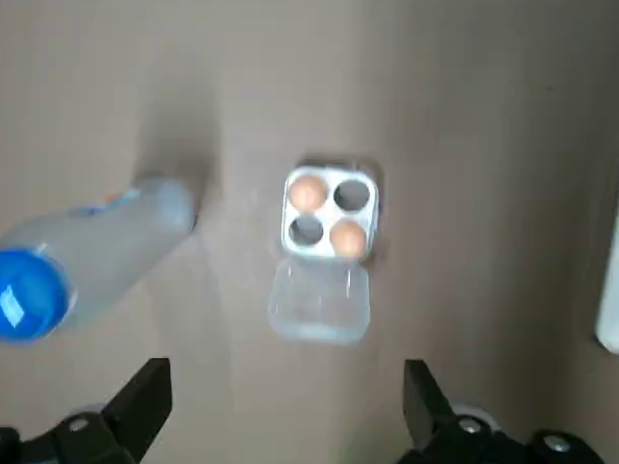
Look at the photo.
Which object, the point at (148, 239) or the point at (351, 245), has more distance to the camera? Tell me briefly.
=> The point at (351, 245) is further.
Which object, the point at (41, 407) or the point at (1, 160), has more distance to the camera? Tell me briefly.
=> The point at (41, 407) is further.
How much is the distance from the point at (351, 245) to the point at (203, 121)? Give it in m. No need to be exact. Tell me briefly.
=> Around 0.22 m.
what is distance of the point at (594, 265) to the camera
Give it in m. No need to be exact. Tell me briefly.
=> Around 0.48 m.
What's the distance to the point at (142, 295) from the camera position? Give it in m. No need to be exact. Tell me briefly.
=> About 0.52 m from the camera.
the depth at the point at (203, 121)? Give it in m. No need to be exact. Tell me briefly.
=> The point at (203, 121) sits about 0.46 m away.
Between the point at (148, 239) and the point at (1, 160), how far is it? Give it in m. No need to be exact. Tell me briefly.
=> Around 0.26 m.
